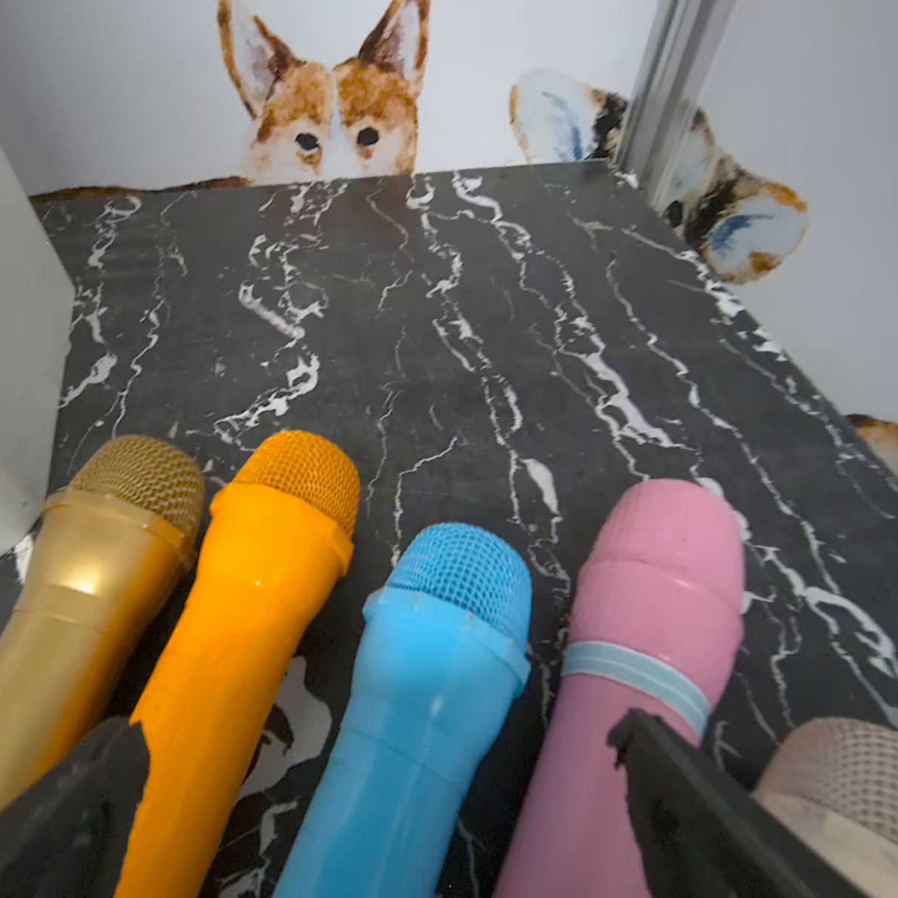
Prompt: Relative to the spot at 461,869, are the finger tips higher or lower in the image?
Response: In the image, the finger tips appear higher than the spot at 461,869.

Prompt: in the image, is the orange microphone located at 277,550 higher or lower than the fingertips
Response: In the image, the orange microphone located at 277,550 appears higher than the fingertips.

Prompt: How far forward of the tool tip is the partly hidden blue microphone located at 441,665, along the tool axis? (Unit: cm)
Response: Roughly 2.9 cm.

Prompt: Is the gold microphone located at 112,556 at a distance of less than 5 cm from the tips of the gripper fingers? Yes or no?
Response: no

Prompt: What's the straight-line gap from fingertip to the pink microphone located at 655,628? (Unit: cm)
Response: 8.1 cm, roughly.

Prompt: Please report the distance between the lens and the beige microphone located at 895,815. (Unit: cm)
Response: Approximately 10.8 cm.

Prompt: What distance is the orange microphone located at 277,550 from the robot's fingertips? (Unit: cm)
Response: The fingertips are 6.8 cm from the orange microphone located at 277,550.

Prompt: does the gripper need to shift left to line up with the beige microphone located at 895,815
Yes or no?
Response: no

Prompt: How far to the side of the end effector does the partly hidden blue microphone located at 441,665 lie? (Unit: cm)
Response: Looks like 0.9 cm right.

